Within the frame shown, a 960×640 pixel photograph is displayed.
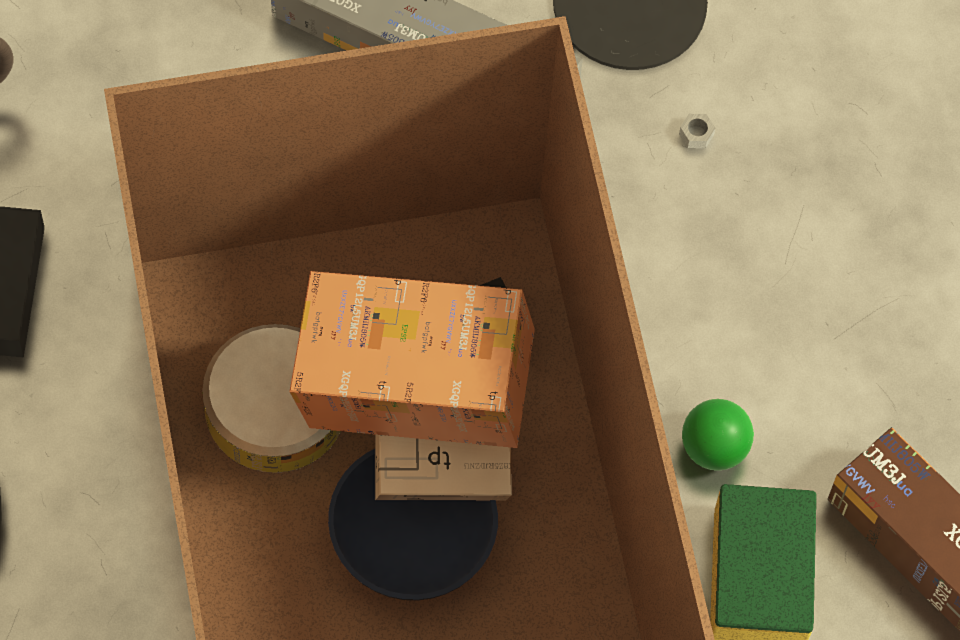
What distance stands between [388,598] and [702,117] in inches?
14.68

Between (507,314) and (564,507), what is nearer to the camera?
(507,314)

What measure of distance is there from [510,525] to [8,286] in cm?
33.6

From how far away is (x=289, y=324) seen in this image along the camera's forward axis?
1.870 meters

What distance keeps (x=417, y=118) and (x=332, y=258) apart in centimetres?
14.4

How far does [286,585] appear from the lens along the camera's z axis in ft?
5.908

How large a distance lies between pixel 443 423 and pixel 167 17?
15.26 inches

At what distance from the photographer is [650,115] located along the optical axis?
76.38 inches

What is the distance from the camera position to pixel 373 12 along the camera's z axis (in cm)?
192.0

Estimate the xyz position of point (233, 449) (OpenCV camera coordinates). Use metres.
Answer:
(-0.146, 0.076, 1.810)

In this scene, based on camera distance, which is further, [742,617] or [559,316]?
[559,316]

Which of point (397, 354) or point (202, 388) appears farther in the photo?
point (202, 388)

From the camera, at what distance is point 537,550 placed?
1.815 metres

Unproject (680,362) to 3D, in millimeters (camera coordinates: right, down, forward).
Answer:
(122, 26, 1871)

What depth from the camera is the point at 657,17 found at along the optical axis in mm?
1965

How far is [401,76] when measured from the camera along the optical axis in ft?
5.681

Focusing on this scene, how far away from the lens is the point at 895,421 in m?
1.859

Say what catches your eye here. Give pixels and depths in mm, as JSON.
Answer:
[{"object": "sponge", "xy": [763, 563], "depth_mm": 1778}, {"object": "can", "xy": [260, 402], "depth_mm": 1810}]
